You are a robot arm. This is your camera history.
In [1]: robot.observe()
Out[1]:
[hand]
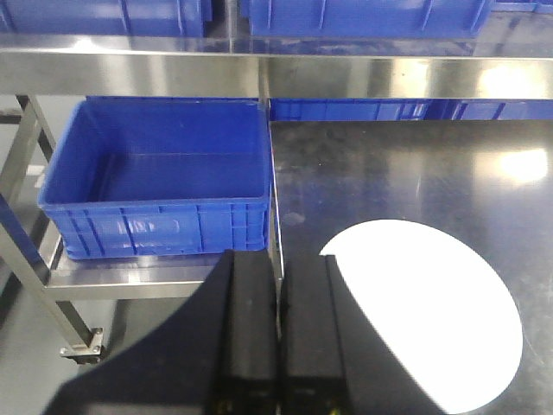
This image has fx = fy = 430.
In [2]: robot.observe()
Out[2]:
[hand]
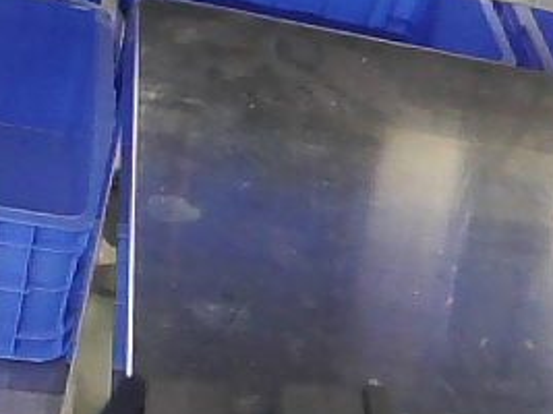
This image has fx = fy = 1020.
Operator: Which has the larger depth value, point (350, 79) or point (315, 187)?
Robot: point (350, 79)
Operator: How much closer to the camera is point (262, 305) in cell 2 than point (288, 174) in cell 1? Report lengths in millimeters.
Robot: 106 millimeters
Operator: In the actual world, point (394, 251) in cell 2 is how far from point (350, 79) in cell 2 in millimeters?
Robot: roughly 128 millimeters
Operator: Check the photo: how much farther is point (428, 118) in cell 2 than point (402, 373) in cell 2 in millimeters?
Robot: roughly 140 millimeters
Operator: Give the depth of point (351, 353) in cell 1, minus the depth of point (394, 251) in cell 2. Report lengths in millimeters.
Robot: -370 millimeters
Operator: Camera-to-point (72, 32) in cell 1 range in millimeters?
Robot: roughly 496 millimeters
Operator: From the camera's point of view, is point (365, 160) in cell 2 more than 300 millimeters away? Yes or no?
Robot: yes
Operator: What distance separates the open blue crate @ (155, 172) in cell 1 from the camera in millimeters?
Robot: roughly 1047 millimeters
